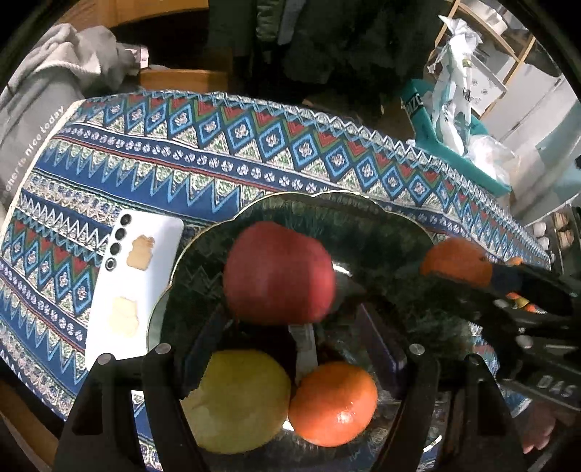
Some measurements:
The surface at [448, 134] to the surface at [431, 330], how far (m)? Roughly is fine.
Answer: ~0.45 meters
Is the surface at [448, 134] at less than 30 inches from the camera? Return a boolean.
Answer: true
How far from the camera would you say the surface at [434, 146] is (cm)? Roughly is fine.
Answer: ~33 centimeters
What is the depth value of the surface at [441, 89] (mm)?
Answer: ~308 millimeters
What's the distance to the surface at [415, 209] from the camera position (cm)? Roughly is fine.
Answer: ~22 centimeters
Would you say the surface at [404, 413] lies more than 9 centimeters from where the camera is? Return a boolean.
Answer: false
